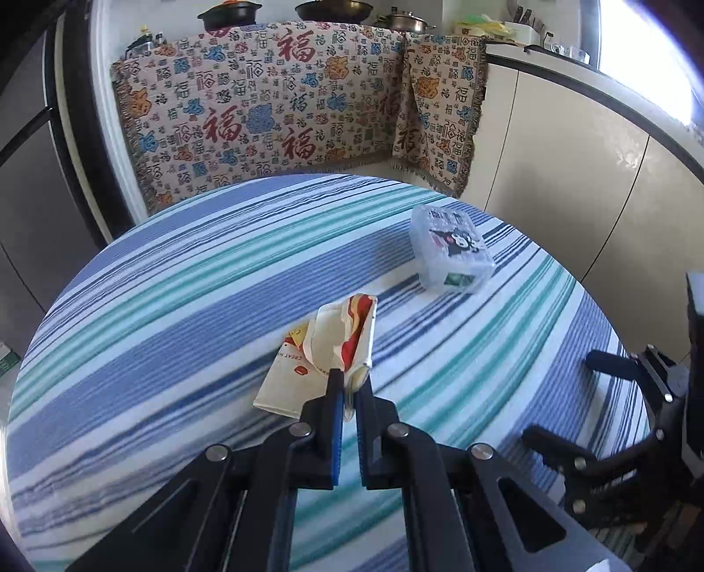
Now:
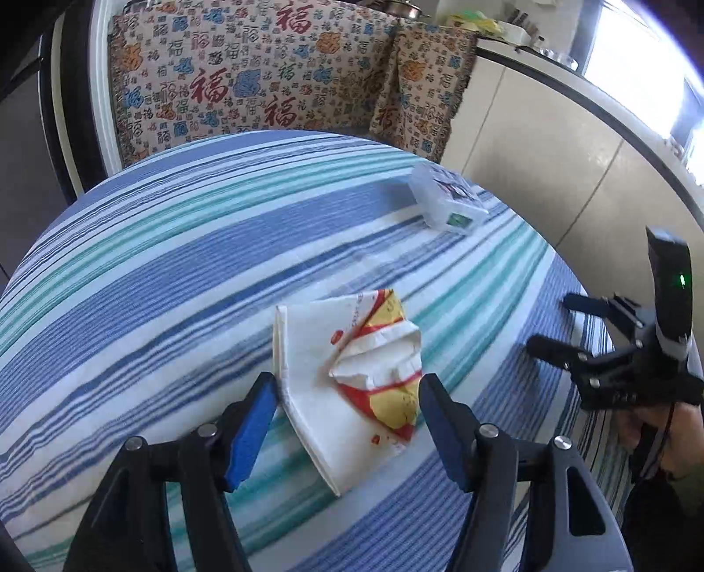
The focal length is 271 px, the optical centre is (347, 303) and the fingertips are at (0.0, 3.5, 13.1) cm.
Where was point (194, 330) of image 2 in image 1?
[169, 419]
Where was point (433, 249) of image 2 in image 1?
[423, 320]
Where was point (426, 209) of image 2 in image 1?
[423, 267]
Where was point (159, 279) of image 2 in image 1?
[142, 366]
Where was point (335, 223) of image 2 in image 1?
[313, 299]
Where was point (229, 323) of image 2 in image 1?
[199, 415]
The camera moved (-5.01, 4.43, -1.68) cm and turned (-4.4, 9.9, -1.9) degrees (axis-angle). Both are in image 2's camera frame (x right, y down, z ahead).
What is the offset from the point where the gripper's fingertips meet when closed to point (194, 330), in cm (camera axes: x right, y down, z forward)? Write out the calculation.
Same point in image 1: (169, 419)
Lens distortion: too large to triangulate
Depth by eye ≈ 13.2 cm
Right of the camera ≈ -8.4 cm
Down from the camera ≈ 1.5 cm
From the fingertips = (right, down, depth) - fingertips = (-8.4, 1.5, 13.2) - (0.0, 3.5, 13.1) = (-8.4, -2.0, 0.1) cm
Between the fingers? no
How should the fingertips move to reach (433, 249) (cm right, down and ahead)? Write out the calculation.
Same point in image 1: (423, 320)
Lens distortion: small
Corrected for the turn = (423, 320) rotated by (4.4, -9.9, 1.9) degrees = (374, 301)
Disparity in x = 374 - 433 = -59 px
Pixels from centre = 374 - 347 = 27 px
Depth = (focal length * move right - pixels from centre * move ahead) / disparity = (271 * (-5.01) - 27 * (-1.68)) / (-59) = (-1357.71 - (-45.36)) / (-59) = -1312.35 / (-59) = 22.2 cm
Right of the camera ≈ 7.4 cm
Down from the camera ≈ -4.6 cm
From the fingertips = (right, down, depth) - fingertips = (7.4, -4.6, 22.2) - (0.0, 3.5, 13.1) = (7.4, -8.1, 9.1) cm
Between the fingers? no
